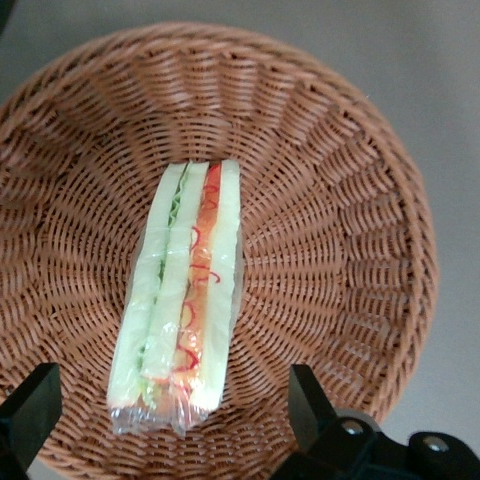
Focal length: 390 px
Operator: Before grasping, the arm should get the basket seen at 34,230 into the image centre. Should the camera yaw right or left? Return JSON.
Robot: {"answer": "left"}
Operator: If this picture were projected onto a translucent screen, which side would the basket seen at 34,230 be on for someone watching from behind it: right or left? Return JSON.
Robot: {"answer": "right"}
